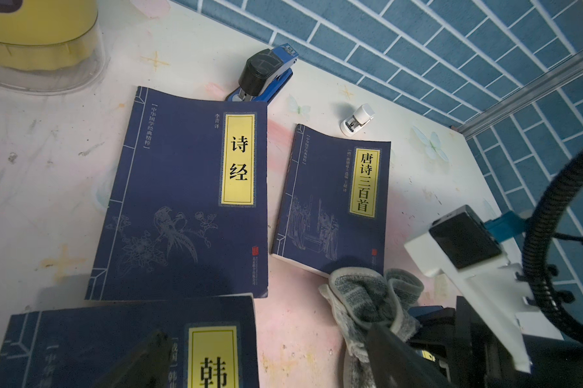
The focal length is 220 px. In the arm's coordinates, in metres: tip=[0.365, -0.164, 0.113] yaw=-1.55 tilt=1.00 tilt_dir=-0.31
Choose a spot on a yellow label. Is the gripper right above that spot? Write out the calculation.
Yellow label: at (212, 344)
Where the gripper would land: (240, 328)
Gap right in the image ≈ -0.013 m
Gap up in the image ≈ -0.008 m
Image right, in the arm's axes = (cos(yaw), sin(yaw)) = (cos(-1.55), sin(-1.55)) = (0.021, -1.000)
Image up, in the arm's axes = (-sin(yaw), cos(yaw)) = (1.000, 0.021)
Move = gap right × image right + gap up × image up = -0.013 × (0.021, -1.000) + (-0.008) × (1.000, 0.021) = (-0.008, 0.013) m
Goal = tip + move = (0.365, -0.164) + (-0.008, 0.013) = (0.357, -0.151) m
Distance to move = √((-0.008)² + 0.013²) = 0.015 m
Lined up (within 0.02 m)? 0.015 < 0.02, so yes
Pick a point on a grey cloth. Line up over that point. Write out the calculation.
Grey cloth: at (367, 298)
Where the gripper would land: (240, 328)
Gap right in the image ≈ 0.135 m
Gap up in the image ≈ 0.020 m
Image right, in the arm's axes = (cos(yaw), sin(yaw)) = (cos(-1.55), sin(-1.55)) = (0.021, -1.000)
Image up, in the arm's axes = (-sin(yaw), cos(yaw)) = (1.000, 0.021)
Move = gap right × image right + gap up × image up = 0.135 × (0.021, -1.000) + 0.020 × (1.000, 0.021) = (0.023, -0.135) m
Goal = tip + move = (0.365, -0.164) + (0.023, -0.135) = (0.388, -0.299) m
Distance to move = √(0.023² + (-0.135)²) = 0.137 m
Already lined up (within 0.02 m)? 0.137 ≥ 0.02, so no
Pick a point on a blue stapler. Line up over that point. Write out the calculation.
Blue stapler: at (266, 74)
Where the gripper would land: (240, 328)
Gap right in the image ≈ 0.015 m
Gap up in the image ≈ 0.217 m
Image right, in the arm's axes = (cos(yaw), sin(yaw)) = (cos(-1.55), sin(-1.55)) = (0.021, -1.000)
Image up, in the arm's axes = (-sin(yaw), cos(yaw)) = (1.000, 0.021)
Move = gap right × image right + gap up × image up = 0.015 × (0.021, -1.000) + 0.217 × (1.000, 0.021) = (0.217, -0.010) m
Goal = tip + move = (0.365, -0.164) + (0.217, -0.010) = (0.582, -0.174) m
Distance to move = √(0.217² + (-0.010)²) = 0.217 m
Already lined up (within 0.02 m)? 0.217 ≥ 0.02, so no
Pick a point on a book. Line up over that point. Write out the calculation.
Book: at (331, 228)
Where the gripper would land: (240, 328)
Gap right in the image ≈ 0.124 m
Gap up in the image ≈ 0.093 m
Image right, in the arm's axes = (cos(yaw), sin(yaw)) = (cos(-1.55), sin(-1.55)) = (0.021, -1.000)
Image up, in the arm's axes = (-sin(yaw), cos(yaw)) = (1.000, 0.021)
Move = gap right × image right + gap up × image up = 0.124 × (0.021, -1.000) + 0.093 × (1.000, 0.021) = (0.096, -0.122) m
Goal = tip + move = (0.365, -0.164) + (0.096, -0.122) = (0.461, -0.286) m
Distance to move = √(0.096² + (-0.122)²) = 0.155 m
Already lined up (within 0.02 m)? 0.155 ≥ 0.02, so no
